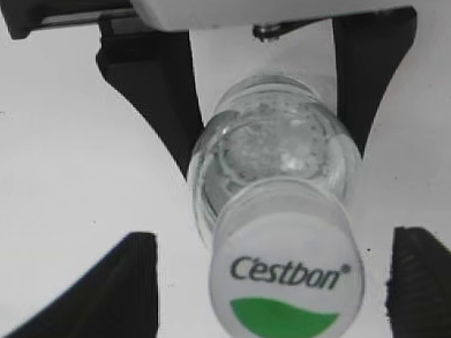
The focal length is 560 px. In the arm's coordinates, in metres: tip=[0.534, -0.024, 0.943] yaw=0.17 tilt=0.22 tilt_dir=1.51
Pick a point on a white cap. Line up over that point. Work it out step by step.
White cap: at (284, 285)
Spot straight below the gripper: (277, 272)
Gap right in the image ≈ 0.000 m
Gap up in the image ≈ 0.001 m
Image right, in the arm's axes = (cos(yaw), sin(yaw)) = (cos(0.17), sin(0.17)) = (0.986, 0.169)
Image up, in the arm's axes = (-sin(yaw), cos(yaw)) = (-0.169, 0.986)
Move = gap right × image right + gap up × image up = 0.000 × (0.986, 0.169) + 0.001 × (-0.169, 0.986) = (0.000, 0.001) m
Target = tip + move = (0.534, -0.024) + (0.000, 0.001) = (0.534, -0.023) m
Length of the move = √(0.000² + 0.001²) = 0.001 m
Lined up to begin with (within 0.02 m)? 0.001 < 0.02, so yes
